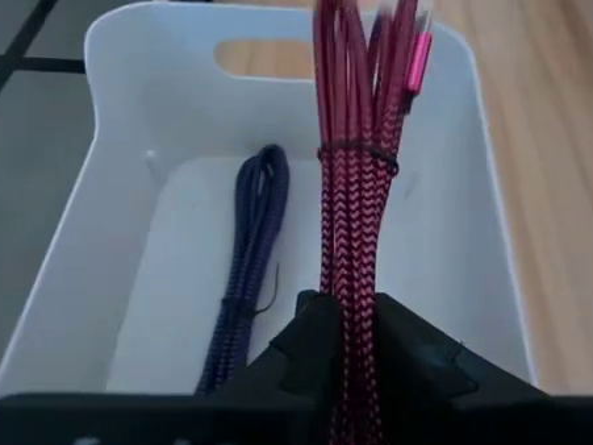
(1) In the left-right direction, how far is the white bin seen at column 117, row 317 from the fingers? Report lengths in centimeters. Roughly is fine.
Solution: Left 9 centimeters
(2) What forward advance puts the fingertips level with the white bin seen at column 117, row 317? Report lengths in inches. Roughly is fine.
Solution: About 2 inches
